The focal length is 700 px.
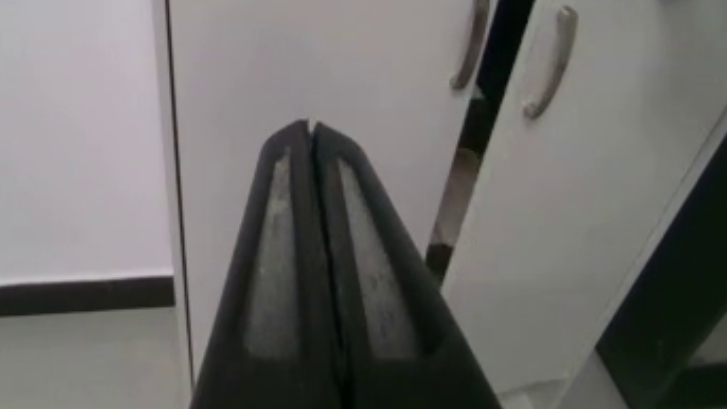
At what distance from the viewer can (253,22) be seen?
48.3 cm

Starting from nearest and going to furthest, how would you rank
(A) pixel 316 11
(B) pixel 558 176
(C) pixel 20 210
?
1. (A) pixel 316 11
2. (B) pixel 558 176
3. (C) pixel 20 210

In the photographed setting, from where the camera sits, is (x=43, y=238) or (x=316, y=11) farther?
(x=43, y=238)

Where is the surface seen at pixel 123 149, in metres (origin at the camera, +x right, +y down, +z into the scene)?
(-0.316, -0.072, 0.880)

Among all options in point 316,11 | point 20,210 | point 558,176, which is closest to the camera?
point 316,11

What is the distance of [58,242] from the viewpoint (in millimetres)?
974

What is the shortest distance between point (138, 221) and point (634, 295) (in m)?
0.721

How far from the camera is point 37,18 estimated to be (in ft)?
2.370

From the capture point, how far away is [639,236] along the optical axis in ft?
2.578

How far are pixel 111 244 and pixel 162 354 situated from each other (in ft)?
0.629

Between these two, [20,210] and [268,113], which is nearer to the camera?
[268,113]

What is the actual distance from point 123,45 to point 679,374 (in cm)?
85.4

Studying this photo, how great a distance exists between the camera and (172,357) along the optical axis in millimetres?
1053

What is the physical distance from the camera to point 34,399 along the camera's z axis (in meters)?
0.972

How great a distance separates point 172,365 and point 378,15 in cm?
72.3

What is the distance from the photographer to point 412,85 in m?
0.565

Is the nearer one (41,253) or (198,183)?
(198,183)

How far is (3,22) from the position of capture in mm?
716

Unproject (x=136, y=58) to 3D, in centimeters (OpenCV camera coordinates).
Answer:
(-26.9, -17.3, 78.9)

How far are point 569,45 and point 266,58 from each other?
236 mm

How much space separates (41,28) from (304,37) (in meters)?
0.398

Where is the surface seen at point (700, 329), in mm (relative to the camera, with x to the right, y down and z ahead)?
(418, 157, 961)

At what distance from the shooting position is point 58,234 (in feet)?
3.150
